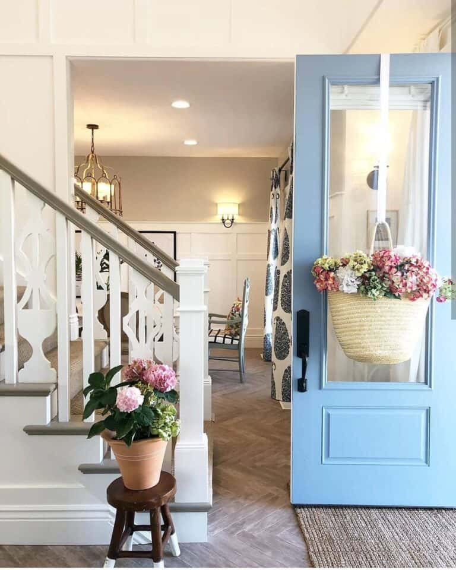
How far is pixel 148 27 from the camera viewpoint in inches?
114

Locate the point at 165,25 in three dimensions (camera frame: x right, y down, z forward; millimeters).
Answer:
(-383, -1584, 2904)

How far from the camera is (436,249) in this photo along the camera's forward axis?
244cm

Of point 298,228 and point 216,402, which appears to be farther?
point 216,402

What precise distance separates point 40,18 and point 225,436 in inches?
119

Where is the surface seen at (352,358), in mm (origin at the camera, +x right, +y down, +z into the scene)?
(588, 348, 2236)

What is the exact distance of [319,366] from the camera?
248 cm

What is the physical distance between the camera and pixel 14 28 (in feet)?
9.41

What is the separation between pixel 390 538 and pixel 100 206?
2.59 meters

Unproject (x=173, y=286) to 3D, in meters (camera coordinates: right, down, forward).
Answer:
(-0.25, 0.01, 2.17)

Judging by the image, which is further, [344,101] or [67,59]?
[67,59]

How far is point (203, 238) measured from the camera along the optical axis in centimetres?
693

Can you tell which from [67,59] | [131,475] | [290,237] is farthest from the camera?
[290,237]

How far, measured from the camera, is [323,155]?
2.44 metres

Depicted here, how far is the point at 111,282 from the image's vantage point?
7.02ft

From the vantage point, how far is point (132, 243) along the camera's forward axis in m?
6.72

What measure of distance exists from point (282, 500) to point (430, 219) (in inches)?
66.5

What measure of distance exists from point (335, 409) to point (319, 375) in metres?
0.20

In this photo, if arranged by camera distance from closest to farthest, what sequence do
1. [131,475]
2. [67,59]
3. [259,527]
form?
1. [131,475]
2. [259,527]
3. [67,59]

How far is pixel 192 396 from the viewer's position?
2.12 m

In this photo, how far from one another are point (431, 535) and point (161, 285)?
1.71m

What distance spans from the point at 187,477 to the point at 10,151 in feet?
7.17

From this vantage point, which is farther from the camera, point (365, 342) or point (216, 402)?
point (216, 402)
